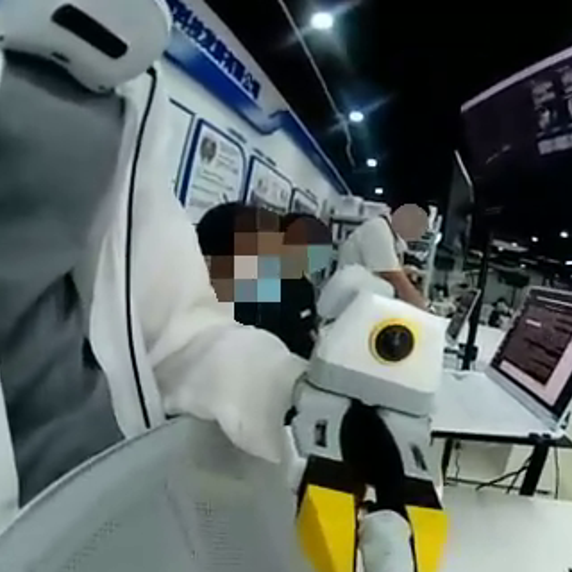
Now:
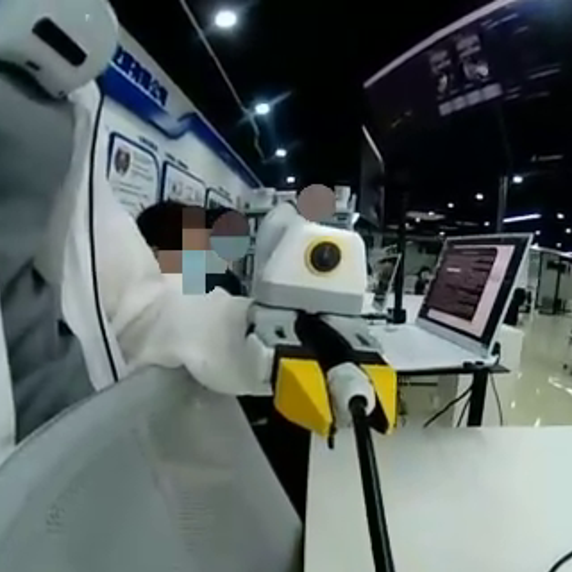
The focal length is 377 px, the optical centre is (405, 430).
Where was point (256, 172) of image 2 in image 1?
[345, 179]
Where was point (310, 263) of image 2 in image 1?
[374, 348]
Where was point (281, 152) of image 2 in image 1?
[372, 162]
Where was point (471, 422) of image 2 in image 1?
[524, 491]
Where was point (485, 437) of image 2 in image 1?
[536, 509]
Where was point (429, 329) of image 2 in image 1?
[500, 383]
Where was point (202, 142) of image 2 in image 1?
[293, 141]
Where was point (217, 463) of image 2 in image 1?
[247, 524]
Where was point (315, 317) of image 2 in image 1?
[371, 411]
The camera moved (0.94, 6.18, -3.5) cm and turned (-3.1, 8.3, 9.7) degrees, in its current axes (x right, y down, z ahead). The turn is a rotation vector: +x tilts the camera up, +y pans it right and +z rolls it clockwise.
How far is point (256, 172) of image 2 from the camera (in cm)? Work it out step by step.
In image 1: (345, 179)
Lens distortion: too large to triangulate
Estimated depth ≈ 355.4 cm
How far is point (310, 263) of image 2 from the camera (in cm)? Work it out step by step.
In image 1: (374, 348)
Lens distortion: too large to triangulate
Estimated depth ≈ 24.2 cm
